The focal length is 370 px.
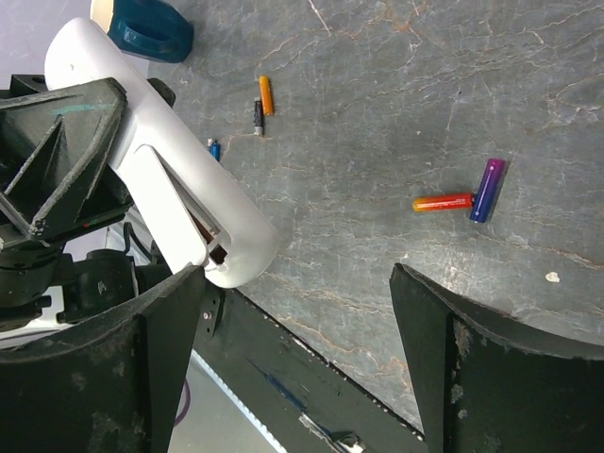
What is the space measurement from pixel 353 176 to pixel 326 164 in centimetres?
3.4

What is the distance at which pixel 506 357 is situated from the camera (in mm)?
68

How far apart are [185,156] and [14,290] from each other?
185 millimetres

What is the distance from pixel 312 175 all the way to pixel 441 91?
0.450 ft

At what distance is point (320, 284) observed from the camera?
35.3 cm

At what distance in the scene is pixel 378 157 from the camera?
310mm

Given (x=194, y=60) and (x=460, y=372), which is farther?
(x=194, y=60)

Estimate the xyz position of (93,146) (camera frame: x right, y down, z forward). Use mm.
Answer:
(-89, -35, 158)

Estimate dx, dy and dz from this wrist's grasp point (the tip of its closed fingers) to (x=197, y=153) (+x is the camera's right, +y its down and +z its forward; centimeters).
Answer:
(-4.3, -5.0, 1.2)

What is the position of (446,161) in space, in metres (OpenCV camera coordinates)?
(0.107, -0.048, 0.270)

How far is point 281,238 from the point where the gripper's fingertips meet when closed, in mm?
242

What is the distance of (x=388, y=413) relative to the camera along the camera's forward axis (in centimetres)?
30.2

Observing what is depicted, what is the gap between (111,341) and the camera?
78mm

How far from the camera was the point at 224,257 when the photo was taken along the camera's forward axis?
0.161 metres

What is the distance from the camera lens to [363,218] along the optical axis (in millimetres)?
320

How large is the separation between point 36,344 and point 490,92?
10.96 inches

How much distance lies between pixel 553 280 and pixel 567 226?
34 mm

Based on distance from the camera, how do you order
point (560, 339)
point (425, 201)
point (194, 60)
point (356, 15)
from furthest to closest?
point (194, 60) → point (356, 15) → point (425, 201) → point (560, 339)

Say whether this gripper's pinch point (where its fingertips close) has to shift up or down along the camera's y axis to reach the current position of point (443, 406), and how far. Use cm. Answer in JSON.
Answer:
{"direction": "down", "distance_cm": 3.0}

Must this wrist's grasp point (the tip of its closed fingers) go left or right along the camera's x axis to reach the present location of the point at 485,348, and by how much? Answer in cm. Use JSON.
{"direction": "right", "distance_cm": 4.0}

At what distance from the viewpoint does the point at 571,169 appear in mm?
218

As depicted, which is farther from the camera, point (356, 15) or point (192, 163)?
point (356, 15)

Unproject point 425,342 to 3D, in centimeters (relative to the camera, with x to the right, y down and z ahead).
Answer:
(3.7, 3.5, 11.0)

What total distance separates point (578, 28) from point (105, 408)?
29.3cm

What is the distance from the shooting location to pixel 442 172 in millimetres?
272

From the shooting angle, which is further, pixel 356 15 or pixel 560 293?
pixel 356 15

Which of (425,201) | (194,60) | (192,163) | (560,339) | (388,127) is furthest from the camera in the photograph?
(194,60)
